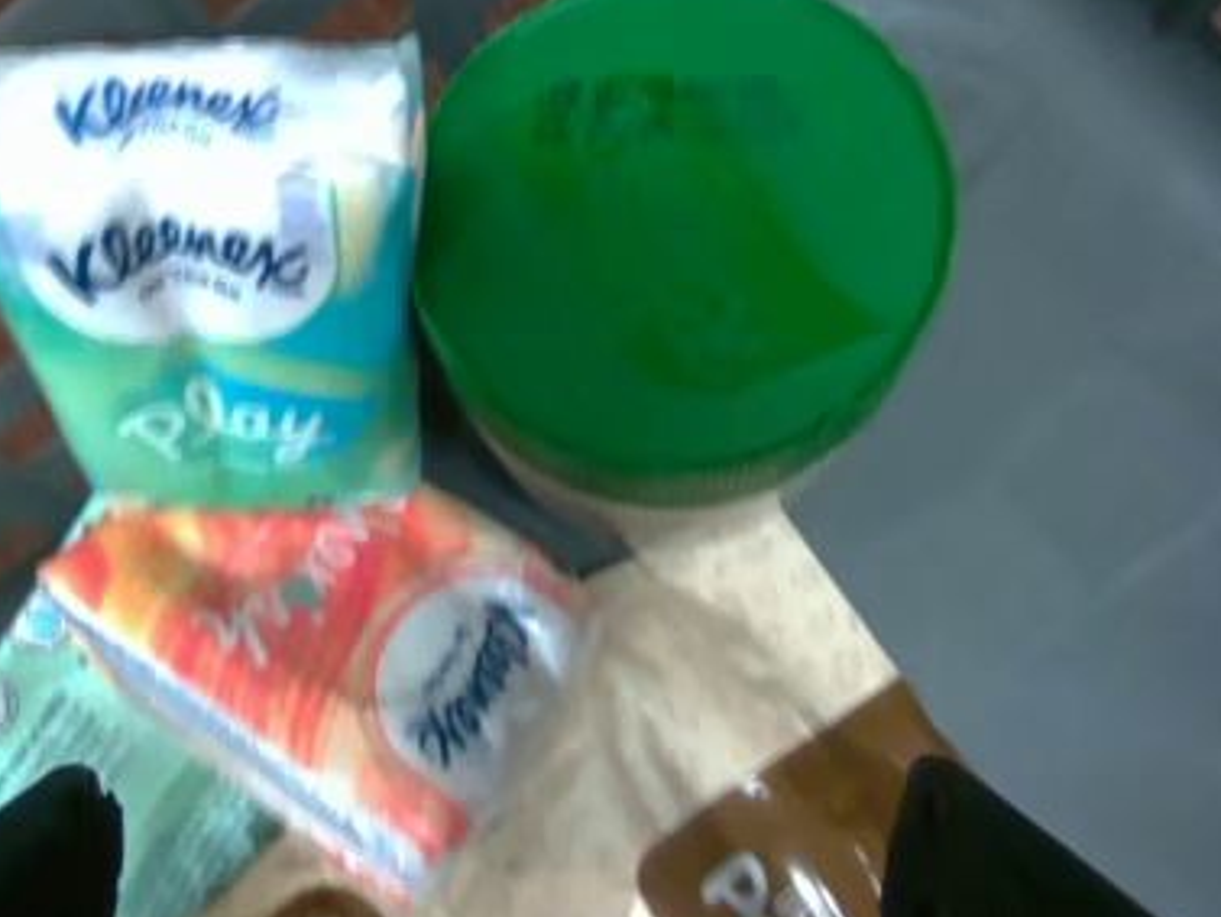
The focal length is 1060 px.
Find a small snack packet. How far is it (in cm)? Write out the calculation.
Pixel: (348, 643)
Opposite edges: (179, 509), (522, 770)
Span in pixels = √((522 - 179)² + (770 - 509)²) = 431 px
Physical span ≈ 6.6 cm
Distance from the camera = focal length · physical span / span in pixels = 1060 · 6.6 / 431 = 16.2 cm
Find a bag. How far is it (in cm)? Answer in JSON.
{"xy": [182, 186], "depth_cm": 11.5}
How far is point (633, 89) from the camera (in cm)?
12.7
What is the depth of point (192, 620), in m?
0.16
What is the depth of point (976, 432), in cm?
19.6
